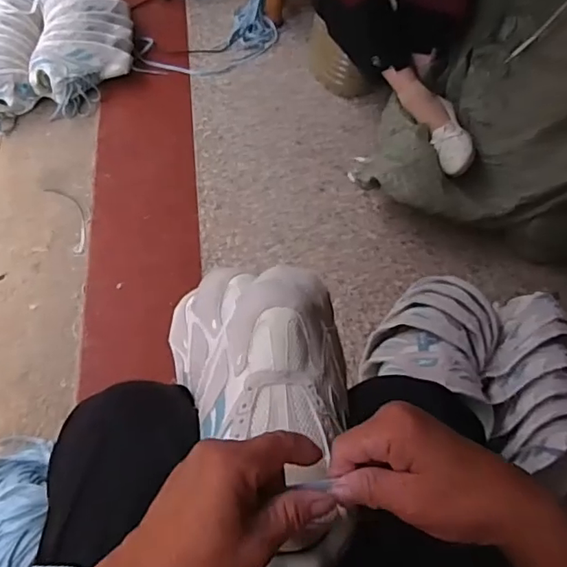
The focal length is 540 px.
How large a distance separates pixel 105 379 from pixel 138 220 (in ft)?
1.059

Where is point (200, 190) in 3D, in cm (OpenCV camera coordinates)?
(-17.8, -19.9, 112.5)

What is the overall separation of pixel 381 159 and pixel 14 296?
74.7 centimetres

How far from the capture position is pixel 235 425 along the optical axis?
1.494ft

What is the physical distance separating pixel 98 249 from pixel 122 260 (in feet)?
0.176

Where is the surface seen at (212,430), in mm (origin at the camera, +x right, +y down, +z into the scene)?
(-62, 125, 477)

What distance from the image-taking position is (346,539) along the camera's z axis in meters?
0.463

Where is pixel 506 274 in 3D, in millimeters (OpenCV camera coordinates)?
(443, -22, 1110)

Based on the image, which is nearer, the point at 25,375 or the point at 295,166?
the point at 25,375

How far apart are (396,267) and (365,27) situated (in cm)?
47.3

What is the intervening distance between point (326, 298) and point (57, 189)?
79.7cm

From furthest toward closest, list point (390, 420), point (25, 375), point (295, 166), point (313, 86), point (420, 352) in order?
point (313, 86) → point (295, 166) → point (25, 375) → point (420, 352) → point (390, 420)

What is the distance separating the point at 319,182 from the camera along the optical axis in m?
1.171

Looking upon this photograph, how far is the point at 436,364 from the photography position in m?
0.806

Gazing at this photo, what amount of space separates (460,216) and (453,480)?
0.824 meters

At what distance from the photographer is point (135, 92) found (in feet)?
3.971

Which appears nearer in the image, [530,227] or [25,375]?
[25,375]

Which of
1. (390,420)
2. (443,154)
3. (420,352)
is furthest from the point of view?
(443,154)

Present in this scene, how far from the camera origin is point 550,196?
1.021 metres

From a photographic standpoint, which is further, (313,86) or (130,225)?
(313,86)

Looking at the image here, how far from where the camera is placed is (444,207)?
40.87 inches

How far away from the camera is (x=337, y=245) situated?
1101 millimetres

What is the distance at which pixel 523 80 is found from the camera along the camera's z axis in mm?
1079
